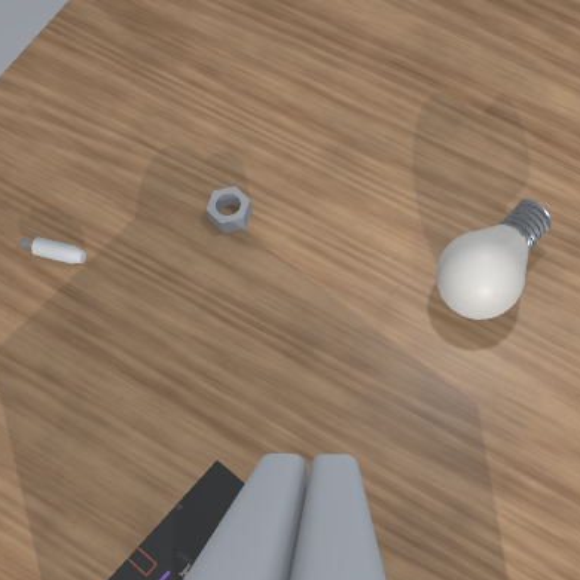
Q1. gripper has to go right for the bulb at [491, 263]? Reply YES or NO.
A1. YES

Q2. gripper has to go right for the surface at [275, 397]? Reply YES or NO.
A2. NO

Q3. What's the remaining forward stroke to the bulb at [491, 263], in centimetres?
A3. 39.6 cm

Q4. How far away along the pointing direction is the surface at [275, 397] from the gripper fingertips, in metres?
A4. 0.388 m

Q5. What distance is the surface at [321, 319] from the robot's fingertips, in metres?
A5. 0.444 m

